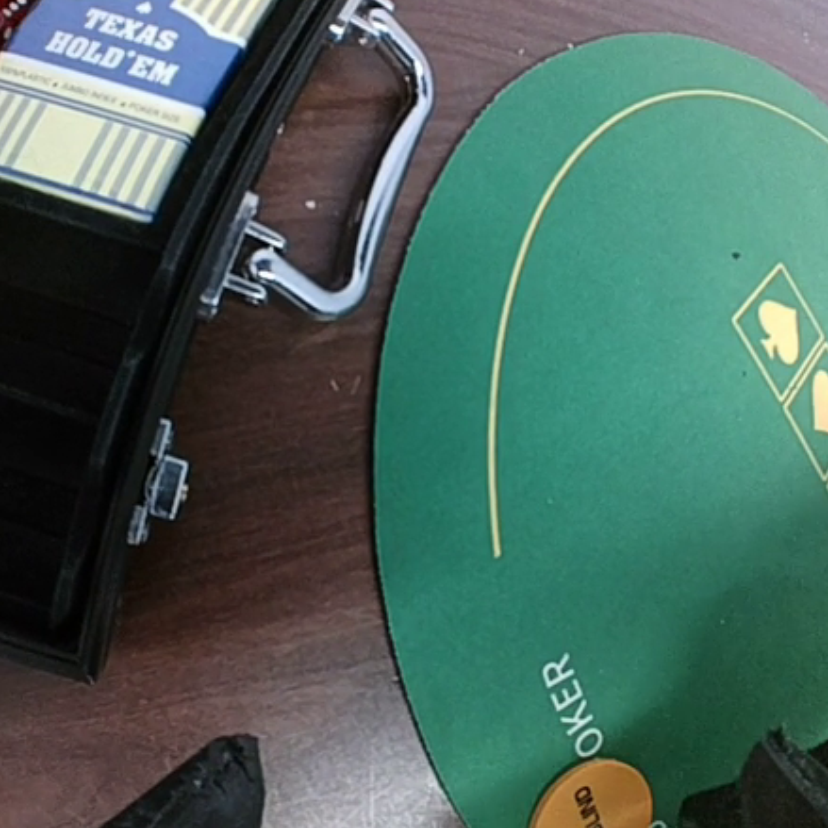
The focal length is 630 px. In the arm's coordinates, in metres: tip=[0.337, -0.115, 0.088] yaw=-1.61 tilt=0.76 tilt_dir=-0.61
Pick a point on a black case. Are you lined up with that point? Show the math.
Black case: at (23, 389)
Spot straight below the gripper: (373, 690)
Gap right in the image ≈ -0.095 m
Gap up in the image ≈ 0.071 m
Image right, in the arm's axes = (cos(yaw), sin(yaw)) = (cos(-1.61), sin(-1.61)) = (-0.039, -0.999)
Image up, in the arm's axes = (-sin(yaw), cos(yaw)) = (0.999, -0.039)
Move = gap right × image right + gap up × image up = -0.095 × (-0.039, -0.999) + 0.071 × (0.999, -0.039) = (0.075, 0.092) m
Goal = tip + move = (0.337, -0.115) + (0.075, 0.092) = (0.412, -0.023) m
Length of the move = √(0.075² + 0.092²) = 0.119 m
Lined up (within 0.02 m)? 0.119 ≥ 0.02, so no
